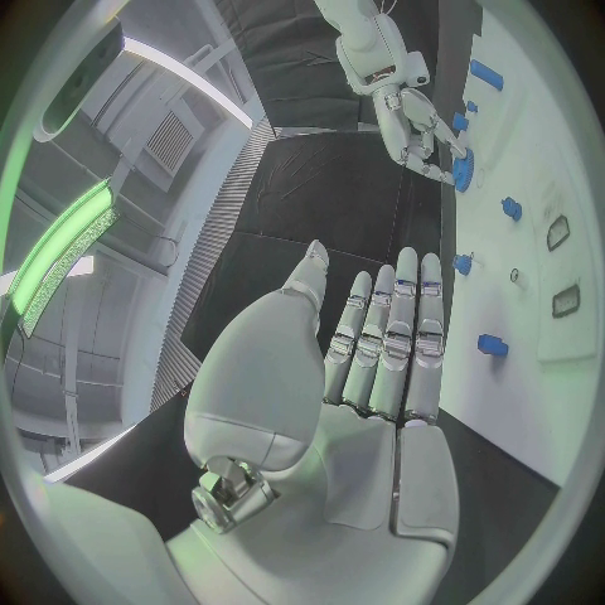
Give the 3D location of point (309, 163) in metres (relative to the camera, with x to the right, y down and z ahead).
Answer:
(0.026, -0.719, 0.967)

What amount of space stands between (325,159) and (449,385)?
1101 mm

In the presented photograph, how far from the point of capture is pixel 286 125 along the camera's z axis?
3.443ft

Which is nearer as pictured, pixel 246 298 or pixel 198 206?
pixel 246 298

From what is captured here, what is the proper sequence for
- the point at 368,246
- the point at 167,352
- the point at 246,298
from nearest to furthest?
the point at 368,246, the point at 246,298, the point at 167,352

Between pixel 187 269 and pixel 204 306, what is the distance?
521mm

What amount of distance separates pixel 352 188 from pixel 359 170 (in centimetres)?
11.0

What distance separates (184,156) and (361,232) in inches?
89.50

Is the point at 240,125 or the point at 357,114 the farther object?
the point at 240,125

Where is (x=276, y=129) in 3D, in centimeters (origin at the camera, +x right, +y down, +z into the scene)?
(-25.4, -122.7, 121.0)

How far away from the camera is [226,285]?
1041 mm

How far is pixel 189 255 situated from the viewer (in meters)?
1.367

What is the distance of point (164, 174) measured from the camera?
141.7 cm

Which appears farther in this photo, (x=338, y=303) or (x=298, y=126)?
(x=298, y=126)

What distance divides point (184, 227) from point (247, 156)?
90.4 centimetres

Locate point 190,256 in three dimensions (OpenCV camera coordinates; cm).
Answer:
(-105.6, -34.1, 135.6)

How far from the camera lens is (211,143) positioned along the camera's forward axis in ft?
5.762

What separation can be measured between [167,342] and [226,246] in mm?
964

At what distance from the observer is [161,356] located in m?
1.285

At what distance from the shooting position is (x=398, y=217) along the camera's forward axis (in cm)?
68.3

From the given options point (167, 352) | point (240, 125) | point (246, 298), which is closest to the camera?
point (246, 298)

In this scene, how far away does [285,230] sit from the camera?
93.4cm

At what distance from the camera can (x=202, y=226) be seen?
4.520 ft
